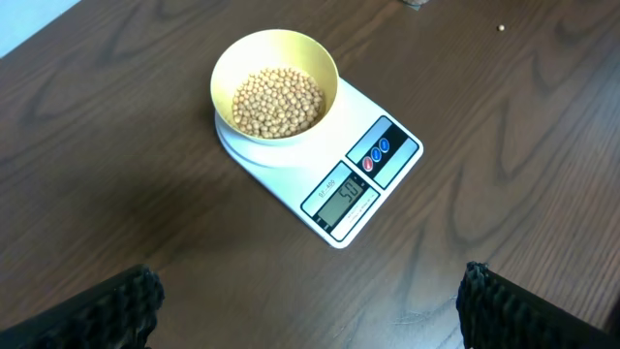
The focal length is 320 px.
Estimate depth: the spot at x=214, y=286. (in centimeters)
Around 30.9 cm

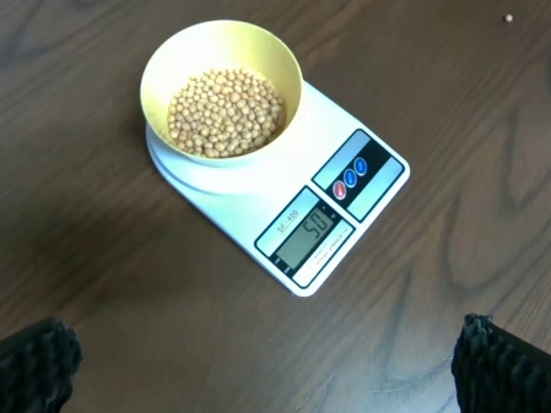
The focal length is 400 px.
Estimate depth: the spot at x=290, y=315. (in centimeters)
Around 31.9 cm

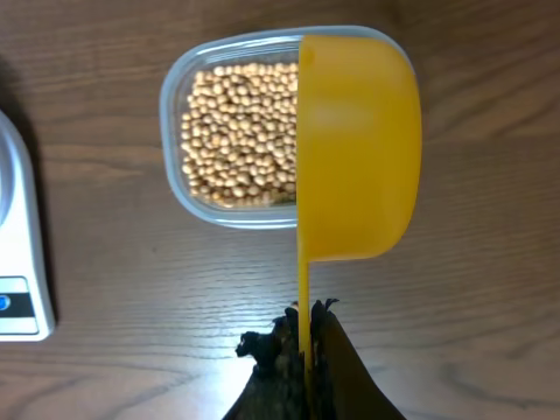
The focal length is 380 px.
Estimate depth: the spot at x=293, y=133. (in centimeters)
Around 26.5 cm

